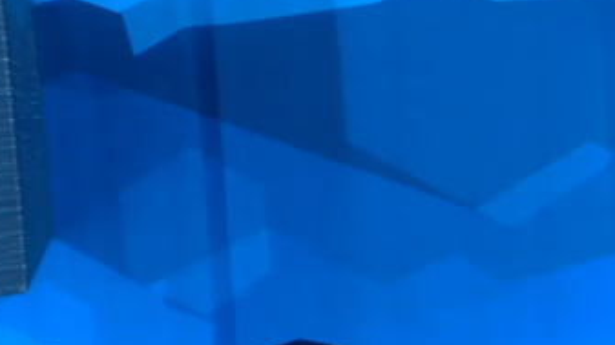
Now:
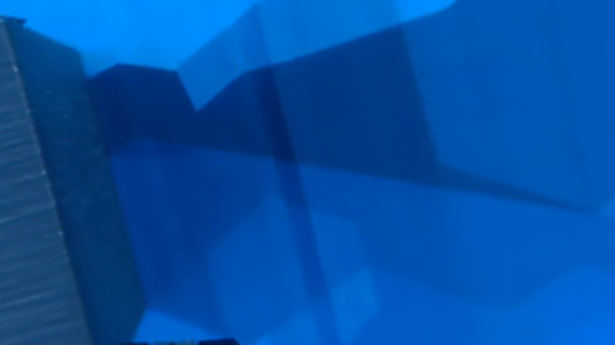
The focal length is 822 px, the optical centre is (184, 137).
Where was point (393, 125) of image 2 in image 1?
[314, 100]
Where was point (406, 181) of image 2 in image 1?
[316, 154]
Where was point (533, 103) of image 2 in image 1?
[439, 102]
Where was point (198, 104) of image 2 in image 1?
[136, 50]
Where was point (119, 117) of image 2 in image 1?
[59, 48]
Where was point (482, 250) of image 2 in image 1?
[373, 228]
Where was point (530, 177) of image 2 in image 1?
[424, 168]
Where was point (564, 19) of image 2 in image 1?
[477, 32]
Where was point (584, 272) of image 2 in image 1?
[457, 261]
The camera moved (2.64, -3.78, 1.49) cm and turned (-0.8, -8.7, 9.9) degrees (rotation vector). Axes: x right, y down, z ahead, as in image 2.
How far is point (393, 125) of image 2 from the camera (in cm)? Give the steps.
In image 1: (314, 100)
Lens distortion: small
Corrected for the turn = (314, 100) rotated by (0.8, 8.7, -9.9) degrees = (436, 53)
Shift in y = 53 - 125 = -72 px
Pixels from centre = 53 - 137 = -84 px
Depth = (focal length · move down - pixels from centre · move ahead) / shift = (822 · (-3.78) - (-84) · 1.49) / (-72) = (-3107.16 - (-125.16)) / (-72) = -2982 / (-72) = 41.4 cm
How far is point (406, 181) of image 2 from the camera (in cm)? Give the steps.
In image 1: (316, 154)
Lens distortion: small
Corrected for the turn = (316, 154) rotated by (0.8, 8.7, -9.9) degrees = (448, 108)
Shift in y = 108 - 181 = -73 px
Pixels from centre = 108 - 137 = -29 px
Depth = (focal length · move down - pixels from centre · move ahead) / shift = (822 · (-3.78) - (-29) · 1.49) / (-73) = (-3107.16 - (-43.21)) / (-73) = -3063.95 / (-73) = 42.0 cm
